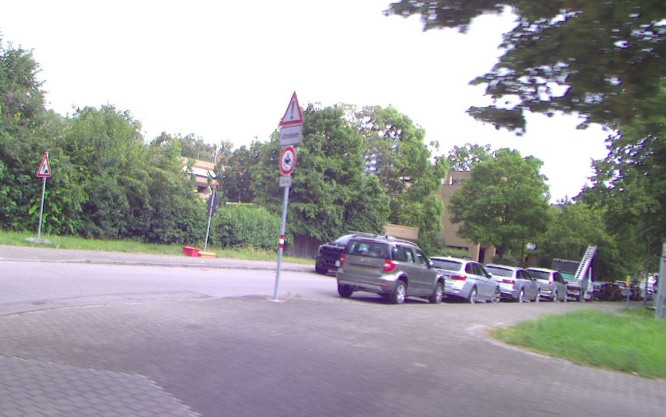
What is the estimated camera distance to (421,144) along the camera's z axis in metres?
66.8

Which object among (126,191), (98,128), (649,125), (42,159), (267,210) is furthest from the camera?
(267,210)

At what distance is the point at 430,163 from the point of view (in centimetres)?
6856

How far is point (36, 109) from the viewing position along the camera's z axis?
70.0 feet

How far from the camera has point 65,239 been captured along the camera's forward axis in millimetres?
20513

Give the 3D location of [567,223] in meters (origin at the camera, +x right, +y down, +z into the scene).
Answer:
(26.64, 1.81, 74.27)

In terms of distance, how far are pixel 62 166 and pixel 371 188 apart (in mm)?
21889

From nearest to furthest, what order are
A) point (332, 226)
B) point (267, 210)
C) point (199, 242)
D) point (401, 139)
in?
point (199, 242) → point (267, 210) → point (332, 226) → point (401, 139)

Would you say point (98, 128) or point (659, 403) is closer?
point (659, 403)

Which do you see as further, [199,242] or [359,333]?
[199,242]

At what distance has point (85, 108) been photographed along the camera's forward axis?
27.0 meters

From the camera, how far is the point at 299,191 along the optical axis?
120 ft

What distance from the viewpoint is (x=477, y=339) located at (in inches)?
379

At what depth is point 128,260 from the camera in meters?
17.7

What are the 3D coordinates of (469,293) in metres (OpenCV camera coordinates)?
(4.28, 2.64, 19.91)

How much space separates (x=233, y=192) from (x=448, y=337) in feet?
211

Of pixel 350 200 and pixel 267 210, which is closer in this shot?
pixel 267 210

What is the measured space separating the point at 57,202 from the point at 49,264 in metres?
8.18

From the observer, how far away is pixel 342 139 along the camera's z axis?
3935 centimetres

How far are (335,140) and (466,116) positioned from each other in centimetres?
3283

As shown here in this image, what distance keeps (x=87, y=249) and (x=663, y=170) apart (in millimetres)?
36495

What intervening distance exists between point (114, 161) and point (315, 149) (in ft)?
52.7

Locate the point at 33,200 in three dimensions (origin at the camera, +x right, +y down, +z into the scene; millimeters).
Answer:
(-11031, -290, 20751)
